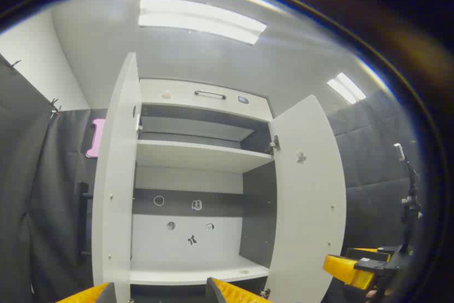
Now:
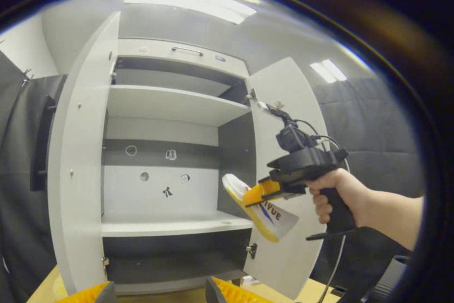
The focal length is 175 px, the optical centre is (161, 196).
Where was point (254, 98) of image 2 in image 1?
[277, 146]
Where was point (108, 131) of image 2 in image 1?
[137, 180]
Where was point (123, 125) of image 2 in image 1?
[151, 175]
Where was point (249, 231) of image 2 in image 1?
[264, 279]
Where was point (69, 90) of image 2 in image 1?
[100, 184]
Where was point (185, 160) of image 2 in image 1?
[210, 210]
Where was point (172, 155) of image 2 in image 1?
[198, 205]
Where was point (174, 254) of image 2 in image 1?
[195, 295]
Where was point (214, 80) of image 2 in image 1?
[237, 125]
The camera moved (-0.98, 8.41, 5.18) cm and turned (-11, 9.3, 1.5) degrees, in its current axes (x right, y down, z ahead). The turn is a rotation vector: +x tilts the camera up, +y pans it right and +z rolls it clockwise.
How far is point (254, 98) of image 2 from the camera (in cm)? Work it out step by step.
Match in image 1: (277, 146)
Lens distortion: too large to triangulate
Depth by eye ≈ 48.9 cm
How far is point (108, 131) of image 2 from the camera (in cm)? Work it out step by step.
Match in image 1: (137, 180)
Lens distortion: too large to triangulate
Depth by eye ≈ 63.6 cm
